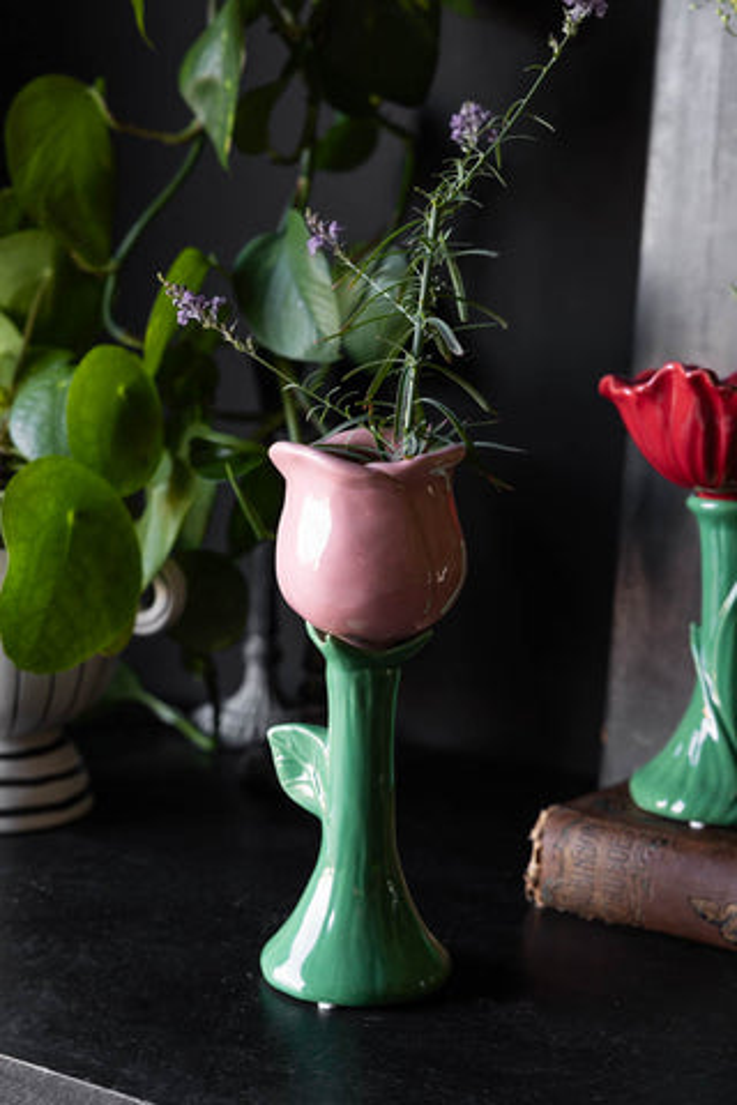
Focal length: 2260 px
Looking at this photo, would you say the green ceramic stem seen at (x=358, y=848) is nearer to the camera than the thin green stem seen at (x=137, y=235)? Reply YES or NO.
YES
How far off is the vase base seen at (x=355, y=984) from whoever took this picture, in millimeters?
About 921 millimeters from the camera.
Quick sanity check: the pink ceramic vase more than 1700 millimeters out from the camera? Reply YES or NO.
NO
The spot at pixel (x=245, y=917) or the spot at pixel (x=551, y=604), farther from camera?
I'd go with the spot at pixel (x=551, y=604).
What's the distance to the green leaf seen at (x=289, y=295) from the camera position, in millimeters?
1128 millimeters from the camera.
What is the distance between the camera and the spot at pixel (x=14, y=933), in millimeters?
Looks like 1011 millimeters.
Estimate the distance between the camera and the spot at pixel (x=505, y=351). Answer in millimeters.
About 1324 millimeters.
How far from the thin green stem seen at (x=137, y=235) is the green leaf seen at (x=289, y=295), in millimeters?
I'd say 144 millimeters.
